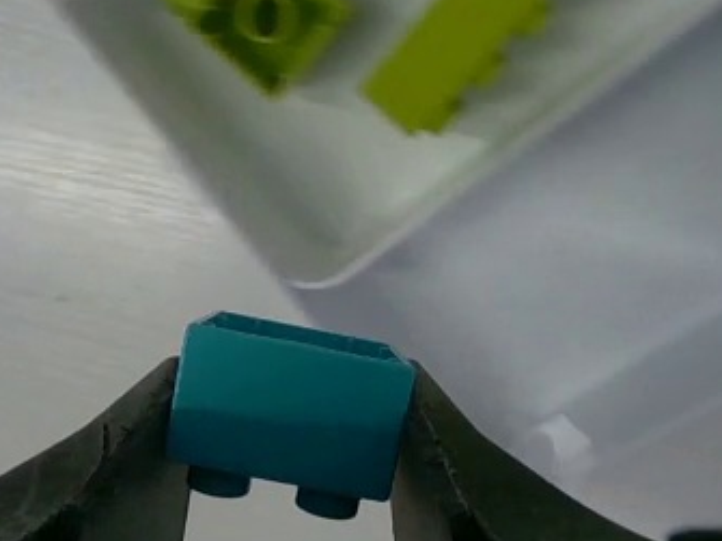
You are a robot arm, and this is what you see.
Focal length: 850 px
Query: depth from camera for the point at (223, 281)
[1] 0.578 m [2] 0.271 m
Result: 2
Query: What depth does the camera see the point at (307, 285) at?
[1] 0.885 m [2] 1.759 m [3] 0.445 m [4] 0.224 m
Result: 4
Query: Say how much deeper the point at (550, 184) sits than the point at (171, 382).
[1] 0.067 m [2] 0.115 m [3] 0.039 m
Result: 2
